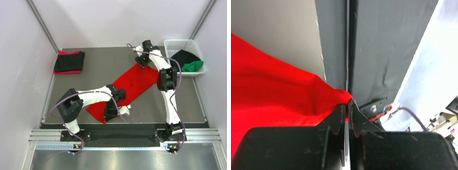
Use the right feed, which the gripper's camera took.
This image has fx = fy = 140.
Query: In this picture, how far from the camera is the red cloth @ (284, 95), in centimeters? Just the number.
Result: 15.7
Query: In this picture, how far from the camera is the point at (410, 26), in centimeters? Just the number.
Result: 17.9
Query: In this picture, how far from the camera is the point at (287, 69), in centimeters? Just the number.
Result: 14.1
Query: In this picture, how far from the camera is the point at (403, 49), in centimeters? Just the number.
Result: 20.6
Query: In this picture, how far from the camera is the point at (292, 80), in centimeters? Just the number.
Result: 15.1
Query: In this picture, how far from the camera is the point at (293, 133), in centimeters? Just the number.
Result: 3.3
